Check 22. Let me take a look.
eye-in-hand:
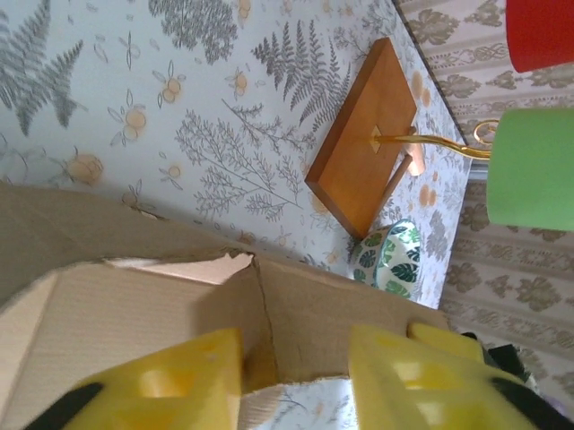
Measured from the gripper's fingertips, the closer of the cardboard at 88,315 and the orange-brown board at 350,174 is the cardboard.
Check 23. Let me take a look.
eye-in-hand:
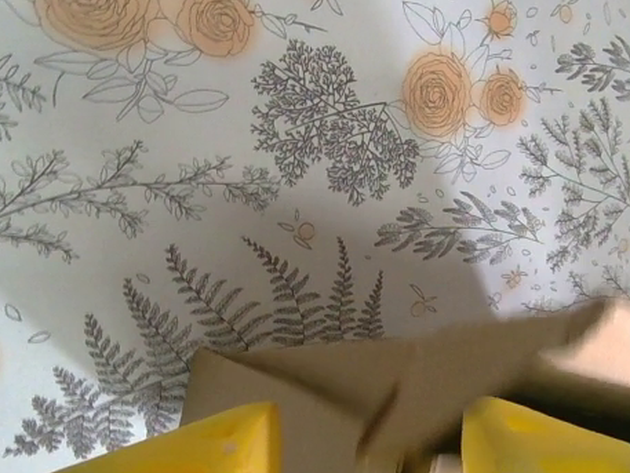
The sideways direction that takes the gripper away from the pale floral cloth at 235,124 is right.
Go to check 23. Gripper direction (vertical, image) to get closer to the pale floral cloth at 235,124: up.
